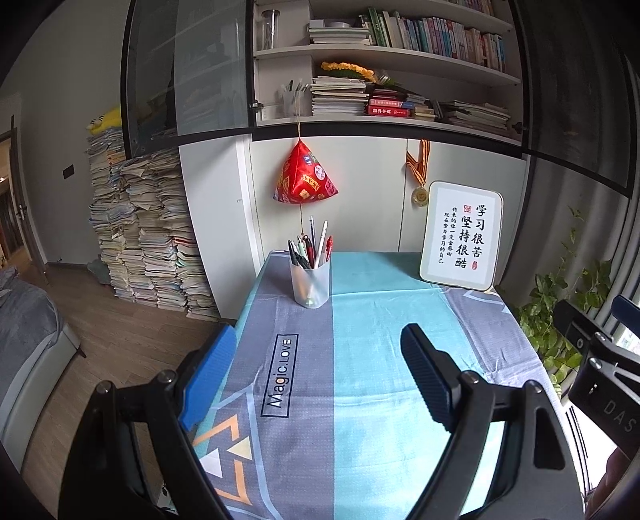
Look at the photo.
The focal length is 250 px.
Question: Next: depth of the red pyramid ornament at x=306, y=176 minus depth of the tablecloth at x=360, y=320.
Answer: The distance from the camera to the red pyramid ornament at x=306, y=176 exceeds that to the tablecloth at x=360, y=320 by 211 mm.

Question: Next: depth of the translucent pen cup at x=311, y=285 minus depth of point x=496, y=389.
Answer: The distance from the camera to the translucent pen cup at x=311, y=285 exceeds that to point x=496, y=389 by 403 mm.

Question: Next: depth of the framed calligraphy board at x=460, y=236 minus depth of point x=291, y=426.
Answer: The distance from the camera to the framed calligraphy board at x=460, y=236 exceeds that to point x=291, y=426 by 234 mm.

Question: Next: depth of point x=159, y=225 minus depth of point x=456, y=74.
Answer: The distance from the camera to point x=159, y=225 exceeds that to point x=456, y=74 by 284 mm.

Question: Next: depth of point x=228, y=143 minus depth of point x=270, y=309.
Answer: The distance from the camera to point x=228, y=143 exceeds that to point x=270, y=309 by 197 mm.

Question: Estimate the distance from the camera to point x=355, y=165.
Answer: Point x=355, y=165 appears at a camera distance of 757 mm.

Question: Not the pixel distance, the real one: how far is the framed calligraphy board at x=460, y=236 from the tablecloth at x=360, y=320?
Answer: Going straight from the framed calligraphy board at x=460, y=236 to the tablecloth at x=360, y=320 covers 310 mm.

Question: The translucent pen cup at x=311, y=285 is how far from point x=496, y=389?
Answer: The Euclidean distance from point x=496, y=389 to the translucent pen cup at x=311, y=285 measures 412 mm.

